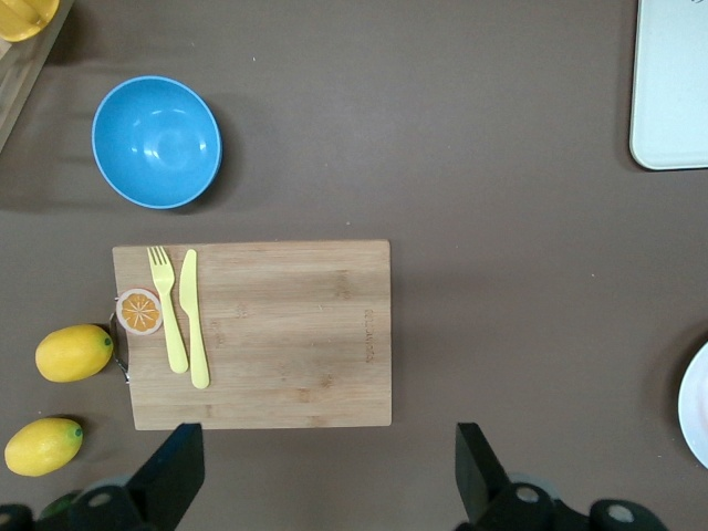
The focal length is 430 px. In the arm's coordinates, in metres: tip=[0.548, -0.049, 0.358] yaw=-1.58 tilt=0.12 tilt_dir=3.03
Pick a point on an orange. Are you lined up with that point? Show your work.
Orange: at (138, 310)
Spot straight below the gripper: (352, 262)
Offset right in the picture: about -0.259 m
Offset up in the picture: about -0.051 m
Picture right, in the arm's axes = (cos(yaw), sin(yaw)) = (cos(-1.58), sin(-1.58)) = (-0.009, -1.000)
Picture up, in the arm's axes = (-sin(yaw), cos(yaw)) = (1.000, -0.009)
Move = offset right * picture right + offset up * picture up = -0.259 * (-0.009, -1.000) + (-0.051) * (1.000, -0.009) = (-0.049, 0.259) m
Goal = tip + move = (0.548, -0.049) + (-0.049, 0.259) = (0.499, 0.210) m
Length of the move = sqrt((-0.049)^2 + 0.259^2) = 0.264 m
Lined up (within 0.02 m)? 0.264 >= 0.02, so no
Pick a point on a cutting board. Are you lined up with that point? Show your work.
Cutting board: at (295, 312)
Spot straight below the gripper: (352, 262)
Offset right in the picture: about -0.069 m
Offset up in the picture: about -0.060 m
Picture right, in the arm's axes = (cos(yaw), sin(yaw)) = (cos(-1.58), sin(-1.58)) = (-0.009, -1.000)
Picture up, in the arm's axes = (-sin(yaw), cos(yaw)) = (1.000, -0.009)
Move = offset right * picture right + offset up * picture up = -0.069 * (-0.009, -1.000) + (-0.060) * (1.000, -0.009) = (-0.059, 0.070) m
Goal = tip + move = (0.548, -0.049) + (-0.059, 0.070) = (0.489, 0.021) m
Length of the move = sqrt((-0.059)^2 + 0.070^2) = 0.092 m
Lined up (within 0.02 m)? 0.092 >= 0.02, so no
